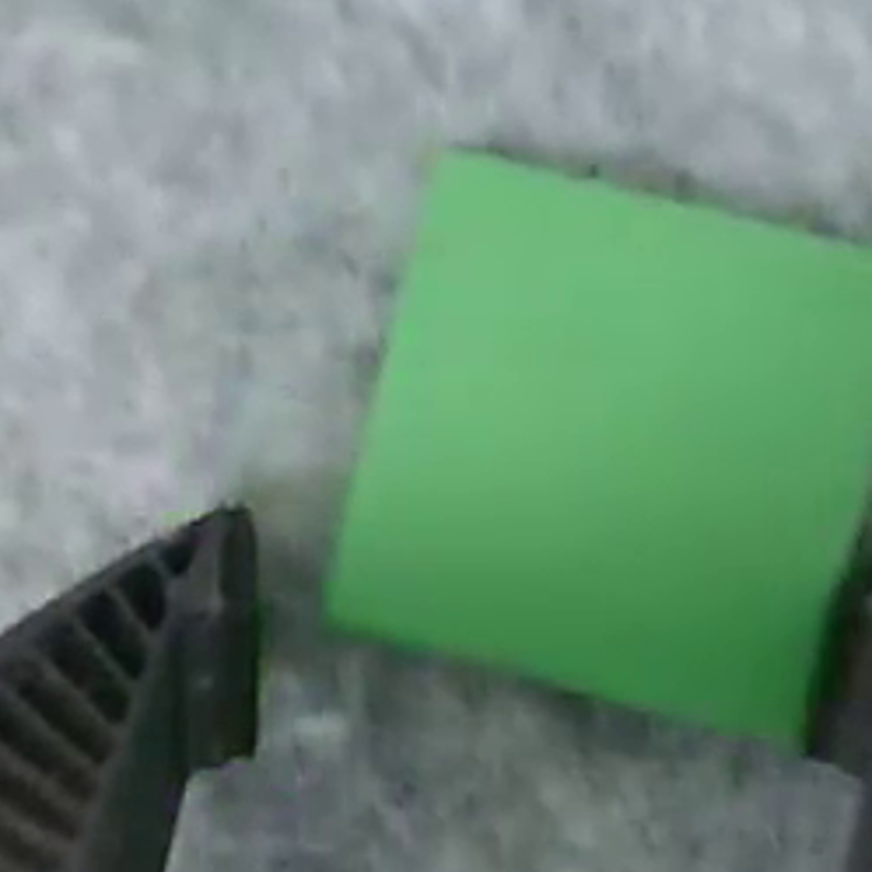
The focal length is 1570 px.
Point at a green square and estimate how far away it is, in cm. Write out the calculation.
Location: (625, 436)
Endpoints: (381, 382), (863, 505)
Size in pixels = sqrt((863 - 381)^2 + (505 - 382)^2) = 497 px
True size ≈ 3.4 cm
Distance = focal length * true size / size in pixels = 1570 * 3.4 / 497 = 10.7 cm
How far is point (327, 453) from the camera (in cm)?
11.5
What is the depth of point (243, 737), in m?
0.111
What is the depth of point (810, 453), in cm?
10.7
